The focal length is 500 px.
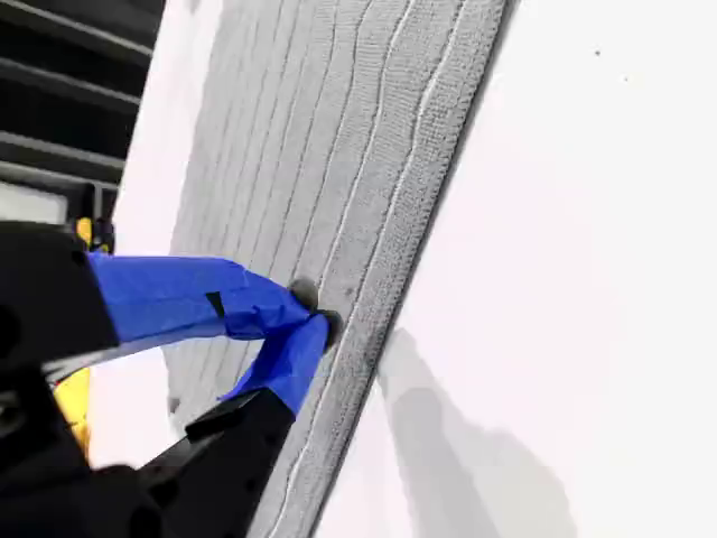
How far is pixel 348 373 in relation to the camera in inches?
6.42

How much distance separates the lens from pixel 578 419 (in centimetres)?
10.0

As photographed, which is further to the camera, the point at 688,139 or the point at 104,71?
the point at 104,71

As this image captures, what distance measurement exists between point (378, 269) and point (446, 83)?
57mm

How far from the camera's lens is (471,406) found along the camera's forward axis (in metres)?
0.120

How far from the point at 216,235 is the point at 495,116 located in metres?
0.219

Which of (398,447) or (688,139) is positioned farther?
(398,447)

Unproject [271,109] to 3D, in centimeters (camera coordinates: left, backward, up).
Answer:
(4.5, -25.0, 7.8)

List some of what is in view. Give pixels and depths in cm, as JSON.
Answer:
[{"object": "towel", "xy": [337, 168], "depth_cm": 18.7}]

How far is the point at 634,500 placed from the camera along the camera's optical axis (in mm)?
91

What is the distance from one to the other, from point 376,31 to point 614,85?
97mm

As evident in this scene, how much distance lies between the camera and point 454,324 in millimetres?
127

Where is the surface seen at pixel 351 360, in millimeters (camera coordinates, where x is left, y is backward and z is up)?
(4, -163, -30)

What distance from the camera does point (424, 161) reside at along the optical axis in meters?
0.146

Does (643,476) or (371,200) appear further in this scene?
(371,200)

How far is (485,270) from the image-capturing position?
0.394ft

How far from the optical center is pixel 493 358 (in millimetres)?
116

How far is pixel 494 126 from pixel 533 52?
0.018m
